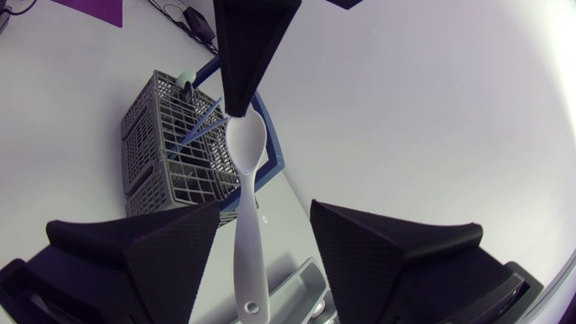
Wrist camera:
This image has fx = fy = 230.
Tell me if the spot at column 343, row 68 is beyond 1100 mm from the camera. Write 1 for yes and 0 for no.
0
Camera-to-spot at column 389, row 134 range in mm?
699 mm.
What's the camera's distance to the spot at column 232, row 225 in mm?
431 mm.
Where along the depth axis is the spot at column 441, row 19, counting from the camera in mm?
592 mm.
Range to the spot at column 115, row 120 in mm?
298 mm.
